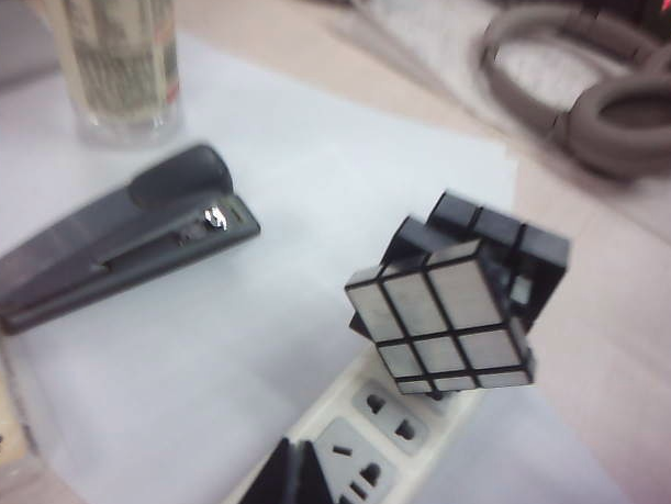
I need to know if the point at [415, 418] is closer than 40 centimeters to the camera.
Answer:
Yes
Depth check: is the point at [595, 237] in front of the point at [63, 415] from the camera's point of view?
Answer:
No
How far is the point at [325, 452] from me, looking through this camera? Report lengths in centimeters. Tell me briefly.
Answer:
That's 20.2 centimeters.
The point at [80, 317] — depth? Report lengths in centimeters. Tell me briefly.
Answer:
Somewhere near 24.9 centimeters.
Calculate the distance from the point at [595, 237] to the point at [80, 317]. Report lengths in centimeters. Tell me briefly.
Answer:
Close to 33.0 centimeters.
